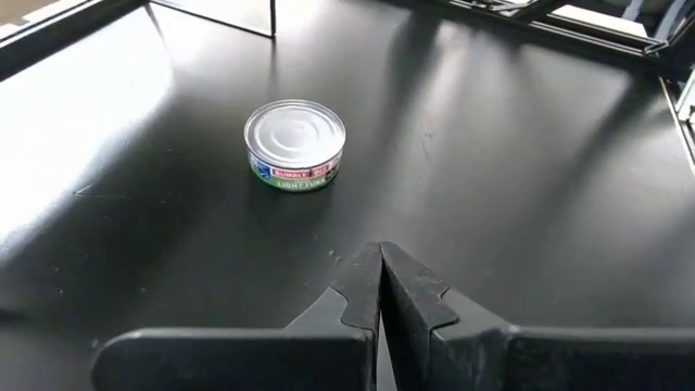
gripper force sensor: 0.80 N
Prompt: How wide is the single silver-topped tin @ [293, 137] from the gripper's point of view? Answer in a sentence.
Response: A grasp on the single silver-topped tin @ [293, 137] requires a jaw opening of about 7.9 centimeters.

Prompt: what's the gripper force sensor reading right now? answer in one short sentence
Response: the gripper force sensor reads 0.80 N.

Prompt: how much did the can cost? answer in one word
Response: unknown

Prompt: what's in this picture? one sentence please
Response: a can of bumble bee light tuna sits on a shiny black surface in front of a dark two-fingered gripper.

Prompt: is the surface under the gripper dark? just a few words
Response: yes, it's black

